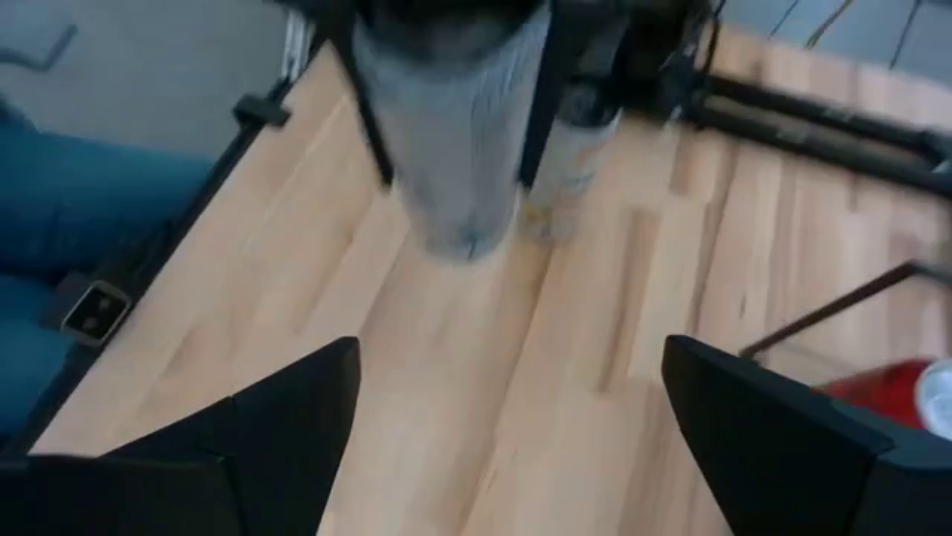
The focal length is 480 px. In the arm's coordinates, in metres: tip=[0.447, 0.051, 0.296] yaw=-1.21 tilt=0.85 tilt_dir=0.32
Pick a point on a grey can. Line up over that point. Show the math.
Grey can: at (454, 142)
Where the gripper would land: (468, 474)
Error right in the picture ≈ -0.015 m
Error up in the picture ≈ 0.075 m
Picture right, in the arm's axes = (cos(yaw), sin(yaw)) = (cos(-1.21), sin(-1.21)) = (0.353, -0.936)
Picture up, in the arm's axes = (-sin(yaw), cos(yaw)) = (0.936, 0.353)
Move = error right × picture right + error up × picture up = -0.015 × (0.353, -0.936) + 0.075 × (0.936, 0.353) = (0.065, 0.041) m
Target = tip + move = (0.447, 0.051) + (0.065, 0.041) = (0.512, 0.092) m
Length of the move = √(0.065² + 0.041²) = 0.077 m
Lined up before moving (within 0.02 m)? 0.077 ≥ 0.02, so no
